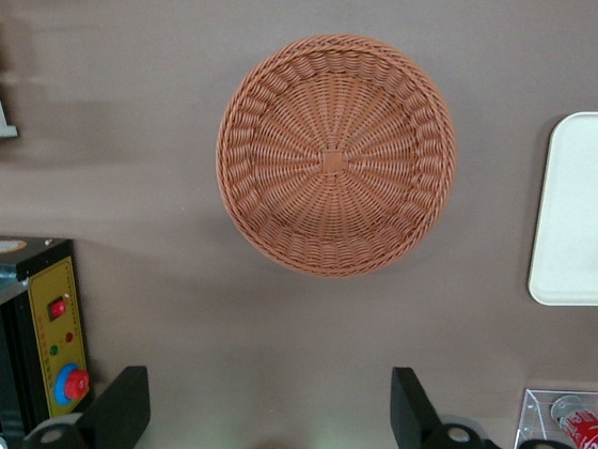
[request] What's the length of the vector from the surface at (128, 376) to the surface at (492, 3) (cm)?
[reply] 56.9 cm
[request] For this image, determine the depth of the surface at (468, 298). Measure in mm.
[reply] 598 mm
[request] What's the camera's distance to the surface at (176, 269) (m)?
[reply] 0.616 m
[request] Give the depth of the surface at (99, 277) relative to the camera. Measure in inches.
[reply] 24.6 in
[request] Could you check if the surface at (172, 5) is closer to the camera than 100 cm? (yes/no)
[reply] yes
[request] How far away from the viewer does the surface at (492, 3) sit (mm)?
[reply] 507 mm
